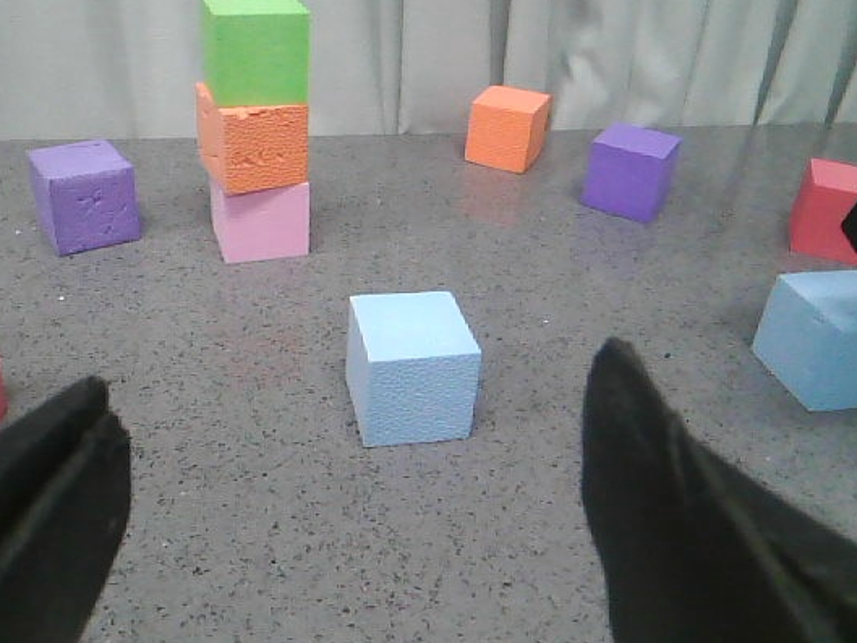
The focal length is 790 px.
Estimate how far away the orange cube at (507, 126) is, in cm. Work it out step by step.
Actual size ≈ 7.8 cm
Edges: (500, 167), (514, 88)
Apparent size = √((514 − 500)² + (167 − 88)²) = 80 px
Distance = focal length × actual size ÷ apparent size = 790 × 7.8 ÷ 80 = 77.0 cm
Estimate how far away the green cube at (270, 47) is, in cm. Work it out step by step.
Actual size ≈ 6.6 cm
Edges: (204, 49), (308, 47)
Apparent size = √((308 − 204)² + (49 − 47)²) = 104 px
Distance = focal length × actual size ÷ apparent size = 790 × 6.6 ÷ 104 = 50.1 cm
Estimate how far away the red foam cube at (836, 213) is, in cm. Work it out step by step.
Actual size ≈ 7.7 cm
Edges: (827, 258), (846, 164)
Apparent size = √((846 − 827)² + (258 − 164)²) = 96 px
Distance = focal length × actual size ÷ apparent size = 790 × 7.7 ÷ 96 = 63.4 cm
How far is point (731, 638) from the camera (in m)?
0.08
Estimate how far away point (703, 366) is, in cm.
50.4
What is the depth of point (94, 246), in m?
0.58
